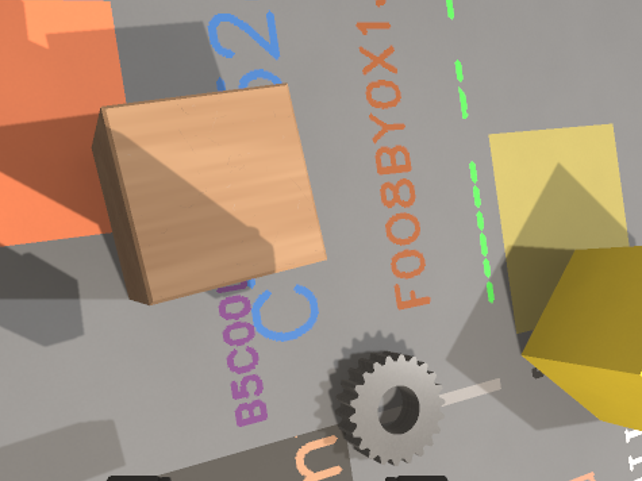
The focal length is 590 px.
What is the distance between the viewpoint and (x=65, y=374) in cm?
14.9

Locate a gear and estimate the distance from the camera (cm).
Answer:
(410, 418), 18.3 cm

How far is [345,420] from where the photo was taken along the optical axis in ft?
0.58

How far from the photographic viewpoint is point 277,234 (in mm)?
131

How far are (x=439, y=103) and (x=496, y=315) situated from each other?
2.99 inches

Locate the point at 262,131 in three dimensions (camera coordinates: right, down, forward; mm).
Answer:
(-13, -24, 131)

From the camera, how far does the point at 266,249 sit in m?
0.13

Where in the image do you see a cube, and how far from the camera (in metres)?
(206,191), 0.125 metres

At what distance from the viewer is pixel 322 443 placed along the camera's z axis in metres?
0.18

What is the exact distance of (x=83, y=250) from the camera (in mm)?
153

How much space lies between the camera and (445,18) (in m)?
0.20

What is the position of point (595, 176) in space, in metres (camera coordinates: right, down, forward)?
(0.105, -0.024, 0.230)

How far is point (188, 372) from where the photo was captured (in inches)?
6.37
